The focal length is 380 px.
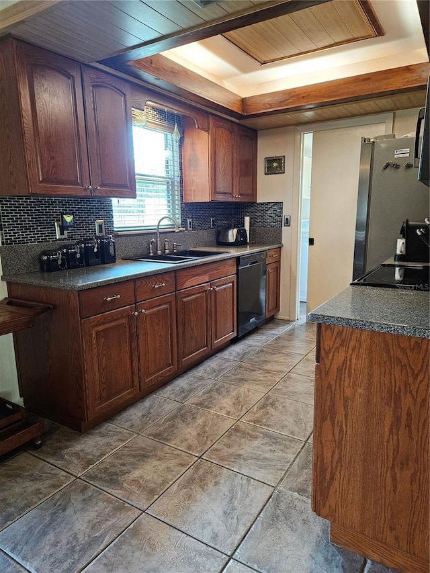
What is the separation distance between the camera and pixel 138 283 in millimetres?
2387

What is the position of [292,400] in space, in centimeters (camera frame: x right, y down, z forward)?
(53, 77, 256)

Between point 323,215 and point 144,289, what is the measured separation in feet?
8.37

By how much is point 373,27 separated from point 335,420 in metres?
2.68

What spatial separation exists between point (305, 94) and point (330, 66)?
1.14 ft

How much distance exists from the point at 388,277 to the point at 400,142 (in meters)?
1.54

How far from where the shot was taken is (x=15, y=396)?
8.02ft

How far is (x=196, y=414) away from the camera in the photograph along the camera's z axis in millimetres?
2398

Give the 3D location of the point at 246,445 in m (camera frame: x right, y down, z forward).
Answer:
(0.18, 0.88, 2.07)

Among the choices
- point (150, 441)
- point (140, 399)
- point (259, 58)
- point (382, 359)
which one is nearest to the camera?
point (382, 359)

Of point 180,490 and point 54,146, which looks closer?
point 180,490

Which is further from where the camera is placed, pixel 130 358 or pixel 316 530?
pixel 130 358

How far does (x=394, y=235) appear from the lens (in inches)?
120

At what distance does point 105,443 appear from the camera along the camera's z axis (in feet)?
6.90

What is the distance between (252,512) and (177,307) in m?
1.50

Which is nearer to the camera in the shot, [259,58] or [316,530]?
[316,530]

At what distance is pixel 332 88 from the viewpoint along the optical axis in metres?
3.19

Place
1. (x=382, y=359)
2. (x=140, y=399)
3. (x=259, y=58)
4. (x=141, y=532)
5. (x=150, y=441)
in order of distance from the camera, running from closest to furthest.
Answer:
(x=382, y=359) < (x=141, y=532) < (x=150, y=441) < (x=140, y=399) < (x=259, y=58)

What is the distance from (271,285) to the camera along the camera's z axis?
4.25 metres

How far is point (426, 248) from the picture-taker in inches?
98.3

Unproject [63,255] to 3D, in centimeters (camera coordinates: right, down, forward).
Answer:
(-100, -20, 247)

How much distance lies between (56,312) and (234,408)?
127 centimetres

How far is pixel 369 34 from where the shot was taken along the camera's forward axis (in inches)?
107
